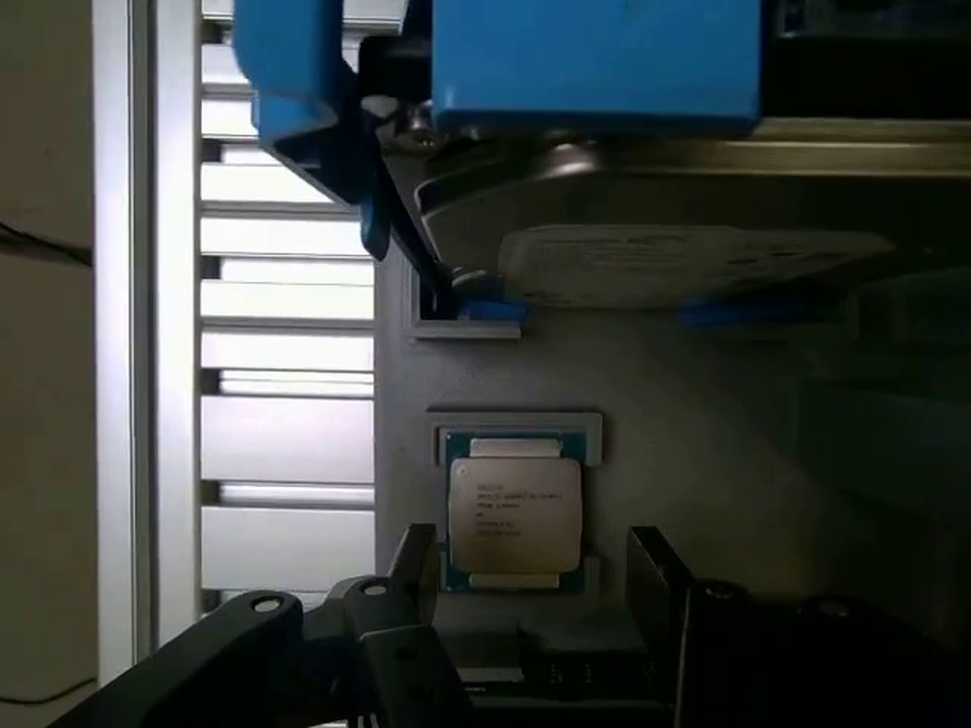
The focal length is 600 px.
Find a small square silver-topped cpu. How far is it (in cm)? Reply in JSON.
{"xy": [513, 507], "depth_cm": 18.7}
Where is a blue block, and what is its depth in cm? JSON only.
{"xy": [518, 64], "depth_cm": 4.4}
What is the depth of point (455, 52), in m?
0.045
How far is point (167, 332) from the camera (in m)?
0.206
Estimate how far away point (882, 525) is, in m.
0.199
